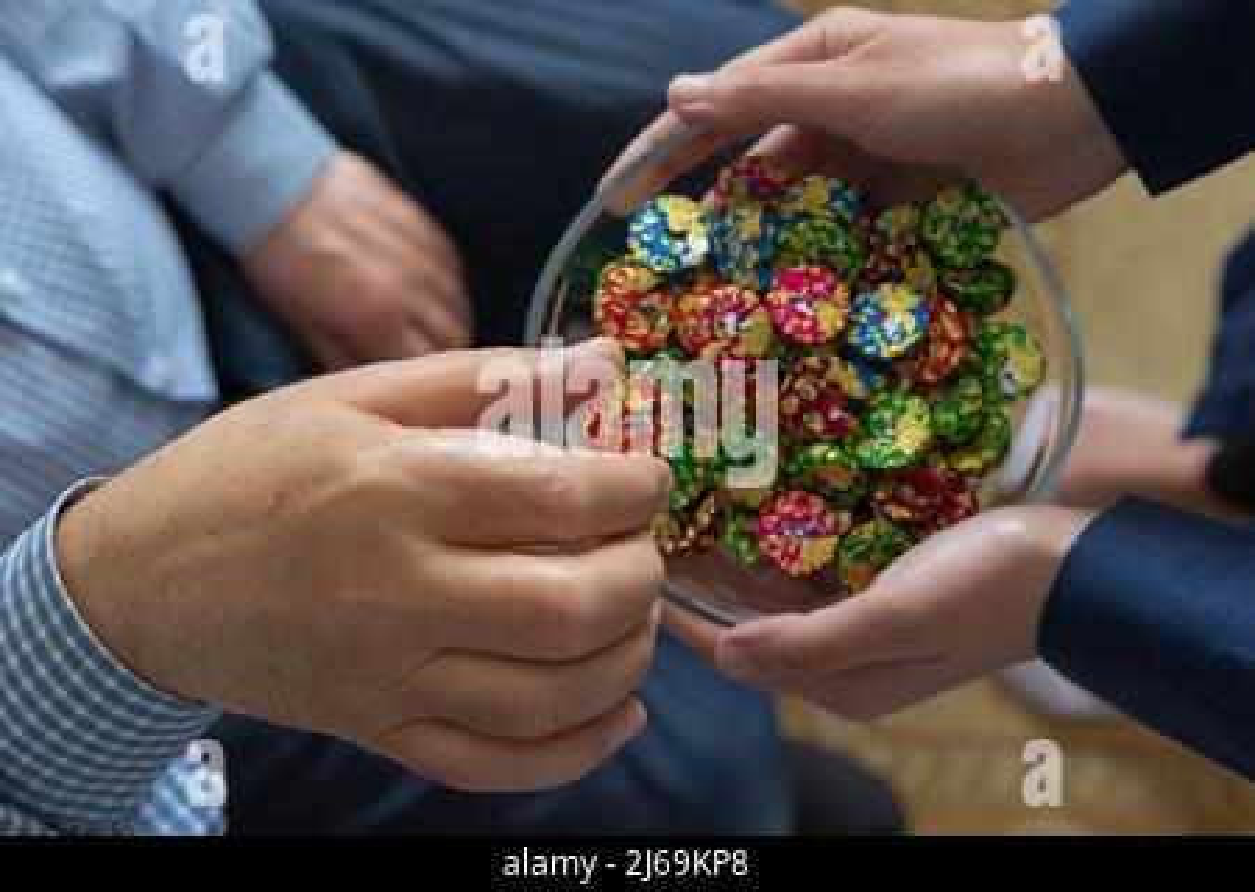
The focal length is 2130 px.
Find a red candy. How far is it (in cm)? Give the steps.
Pixel: (801, 533)
Opposite edges: (757, 531), (846, 531)
Size in pixels = 846 - 757 = 89 px
Physical size: about 3.2 cm
Distance = focal length * physical size / size in pixels = 2130 * 3.2 / 89 = 76.6 cm
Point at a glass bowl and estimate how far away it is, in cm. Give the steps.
Pixel: (695, 179)
Opposite edges: (545, 268), (1075, 436)
Size in pixels = sqrt((1075 - 545)^2 + (436 - 268)^2) = 556 px
Physical size: about 20.7 cm
Distance = focal length * physical size / size in pixels = 2130 * 20.7 / 556 = 79.3 cm
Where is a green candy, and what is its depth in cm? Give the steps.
Pixel: (963, 227)
Opposite edges: (949, 266), (974, 185)
Size in pixels = sqrt((974 - 949)^2 + (266 - 185)^2) = 85 px
Physical size: about 3.1 cm
Distance = focal length * physical size / size in pixels = 2130 * 3.1 / 85 = 77.7 cm
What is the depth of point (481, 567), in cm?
61.0
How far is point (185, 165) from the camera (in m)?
0.866
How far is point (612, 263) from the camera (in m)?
0.795
